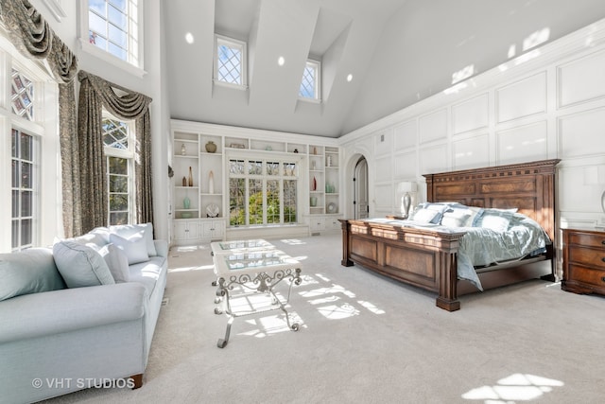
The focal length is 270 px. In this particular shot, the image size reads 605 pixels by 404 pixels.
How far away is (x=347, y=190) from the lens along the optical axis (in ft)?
27.6

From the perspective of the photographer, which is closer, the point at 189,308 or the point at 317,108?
the point at 189,308

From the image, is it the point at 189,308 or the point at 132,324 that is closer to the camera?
the point at 132,324

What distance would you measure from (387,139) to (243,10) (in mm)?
4394

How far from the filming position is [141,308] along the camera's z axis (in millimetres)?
1496

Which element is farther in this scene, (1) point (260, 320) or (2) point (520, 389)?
(1) point (260, 320)

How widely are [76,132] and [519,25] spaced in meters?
6.14

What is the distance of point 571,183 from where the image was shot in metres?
3.45

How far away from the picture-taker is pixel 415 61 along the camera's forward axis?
5.63 m

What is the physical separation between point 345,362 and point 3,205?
9.50ft

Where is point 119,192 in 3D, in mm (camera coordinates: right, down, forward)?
(-2850, -147, 4137)

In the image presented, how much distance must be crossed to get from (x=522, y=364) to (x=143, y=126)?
5198 millimetres

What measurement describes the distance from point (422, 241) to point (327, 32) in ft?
19.8

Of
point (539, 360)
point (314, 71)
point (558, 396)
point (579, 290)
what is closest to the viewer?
point (558, 396)

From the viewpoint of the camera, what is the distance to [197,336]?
2.13 metres

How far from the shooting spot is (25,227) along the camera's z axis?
249 cm

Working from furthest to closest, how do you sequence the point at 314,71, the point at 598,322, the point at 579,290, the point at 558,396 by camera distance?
the point at 314,71
the point at 579,290
the point at 598,322
the point at 558,396

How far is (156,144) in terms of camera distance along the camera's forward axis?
4.49 m

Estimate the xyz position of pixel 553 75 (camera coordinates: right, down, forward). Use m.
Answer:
(3.41, -1.72, 3.61)

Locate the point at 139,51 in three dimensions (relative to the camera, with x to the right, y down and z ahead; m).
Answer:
(-2.63, -2.43, 4.29)

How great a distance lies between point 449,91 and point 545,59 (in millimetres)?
1432

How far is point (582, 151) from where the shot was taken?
3.35 meters

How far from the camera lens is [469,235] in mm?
2826
